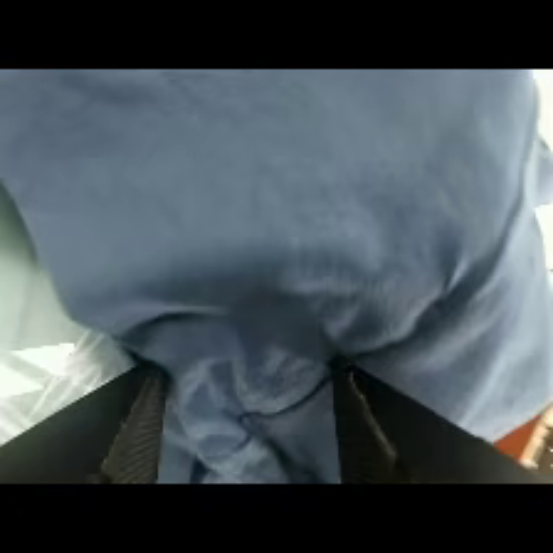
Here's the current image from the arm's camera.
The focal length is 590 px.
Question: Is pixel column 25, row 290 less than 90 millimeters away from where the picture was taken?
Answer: No.

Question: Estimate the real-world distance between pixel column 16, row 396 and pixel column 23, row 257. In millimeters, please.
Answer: 52 millimeters.

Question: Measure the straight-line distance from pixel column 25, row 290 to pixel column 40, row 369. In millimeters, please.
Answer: 34 millimeters.

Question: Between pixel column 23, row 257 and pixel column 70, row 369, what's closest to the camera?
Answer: Pixel column 23, row 257.

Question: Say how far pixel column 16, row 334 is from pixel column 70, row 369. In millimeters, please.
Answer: 32 millimeters.

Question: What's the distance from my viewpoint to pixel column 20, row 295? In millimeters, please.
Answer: 193 millimeters.

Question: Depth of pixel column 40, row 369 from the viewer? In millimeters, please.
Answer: 212 millimeters.

